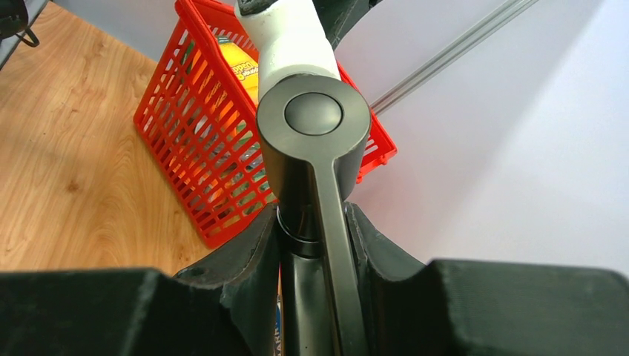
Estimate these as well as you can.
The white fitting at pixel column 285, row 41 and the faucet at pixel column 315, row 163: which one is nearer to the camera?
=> faucet
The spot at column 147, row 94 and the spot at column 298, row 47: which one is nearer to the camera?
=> spot at column 298, row 47
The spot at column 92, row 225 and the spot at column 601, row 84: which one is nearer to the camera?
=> spot at column 92, row 225
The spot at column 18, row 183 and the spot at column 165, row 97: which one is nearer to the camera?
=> spot at column 18, row 183
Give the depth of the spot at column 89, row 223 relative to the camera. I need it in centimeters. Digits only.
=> 39.8
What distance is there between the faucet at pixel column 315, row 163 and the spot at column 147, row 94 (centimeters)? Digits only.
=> 48.7
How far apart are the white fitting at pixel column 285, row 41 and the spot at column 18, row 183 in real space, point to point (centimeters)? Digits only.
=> 40.6
